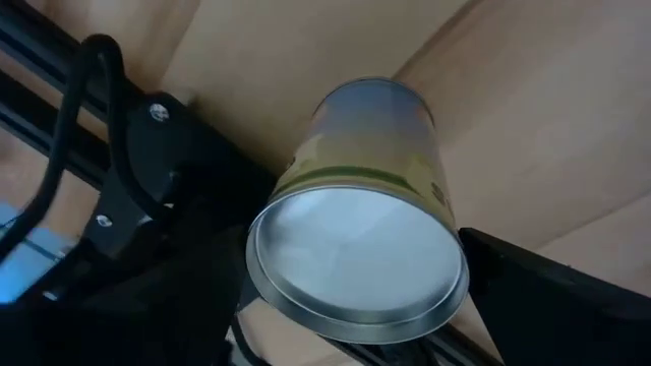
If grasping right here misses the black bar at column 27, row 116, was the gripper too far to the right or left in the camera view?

Right.

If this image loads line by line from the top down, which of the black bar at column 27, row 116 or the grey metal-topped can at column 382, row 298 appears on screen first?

The black bar.

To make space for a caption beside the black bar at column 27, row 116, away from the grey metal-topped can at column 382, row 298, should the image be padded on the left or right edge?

Left.

